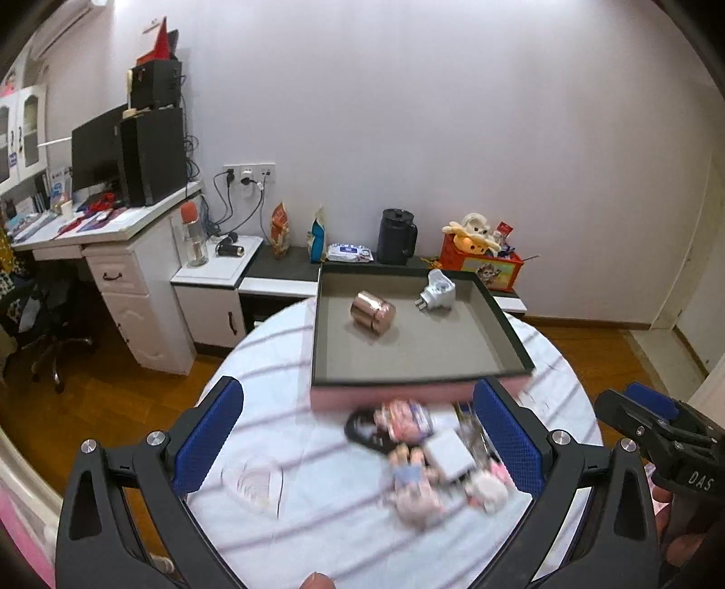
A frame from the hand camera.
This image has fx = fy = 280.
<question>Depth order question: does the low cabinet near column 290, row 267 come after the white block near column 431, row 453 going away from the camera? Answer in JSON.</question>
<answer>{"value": true}</answer>
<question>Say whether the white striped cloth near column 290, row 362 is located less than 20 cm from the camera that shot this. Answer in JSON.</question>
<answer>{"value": false}</answer>
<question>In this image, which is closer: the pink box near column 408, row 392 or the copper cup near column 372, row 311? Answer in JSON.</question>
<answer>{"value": "pink box"}</answer>
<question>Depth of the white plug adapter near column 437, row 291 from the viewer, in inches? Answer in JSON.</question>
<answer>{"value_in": 17.7}</answer>
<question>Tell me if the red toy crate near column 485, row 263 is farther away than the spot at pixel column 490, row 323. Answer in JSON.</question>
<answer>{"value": true}</answer>
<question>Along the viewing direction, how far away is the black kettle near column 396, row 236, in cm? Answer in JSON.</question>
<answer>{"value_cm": 109.7}</answer>
